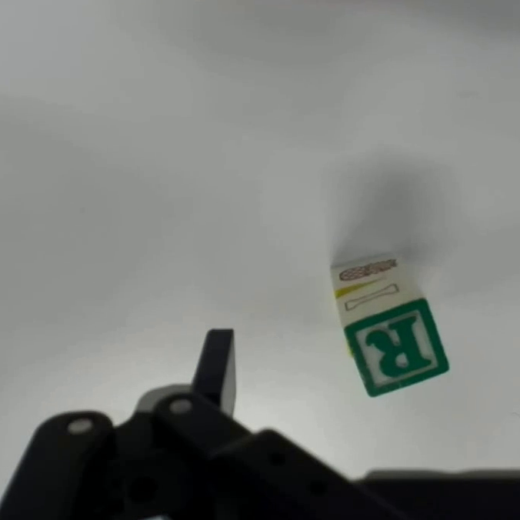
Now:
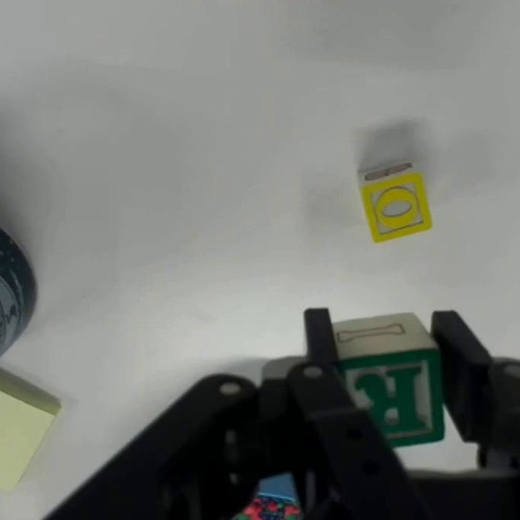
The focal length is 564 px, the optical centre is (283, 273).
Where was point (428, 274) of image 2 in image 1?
[400, 396]
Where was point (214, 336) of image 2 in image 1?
hidden
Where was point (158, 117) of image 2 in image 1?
[91, 174]
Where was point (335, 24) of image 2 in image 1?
[319, 93]
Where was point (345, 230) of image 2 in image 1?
[306, 335]
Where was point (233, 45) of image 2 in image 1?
[194, 102]
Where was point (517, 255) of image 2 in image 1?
[505, 386]
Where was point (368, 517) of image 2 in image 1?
on the gripper
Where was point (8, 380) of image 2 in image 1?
out of view
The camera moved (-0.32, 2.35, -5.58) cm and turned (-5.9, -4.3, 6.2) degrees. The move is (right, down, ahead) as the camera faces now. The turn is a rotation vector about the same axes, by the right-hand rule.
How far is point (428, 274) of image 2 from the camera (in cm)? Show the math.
Same point in image 1: (400, 396)
Lens distortion: small
Corrected for the turn = (400, 396) rotated by (5.9, 4.3, -6.2) degrees = (452, 323)
Disparity in y = 323 - 274 = 49 px
Pixels from centre = 323 - 273 = 50 px
Depth = (focal length · move down - pixels from centre · move ahead) / disparity = (564 · 2.35 - 50 · (-5.58)) / 49 = (1325.4 - (-279)) / 49 = 1604.4 / 49 = 32.7 cm
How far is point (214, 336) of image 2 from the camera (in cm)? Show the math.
Same point in image 1: hidden, so can't triangulate
Estimated depth ≈ 34.9 cm
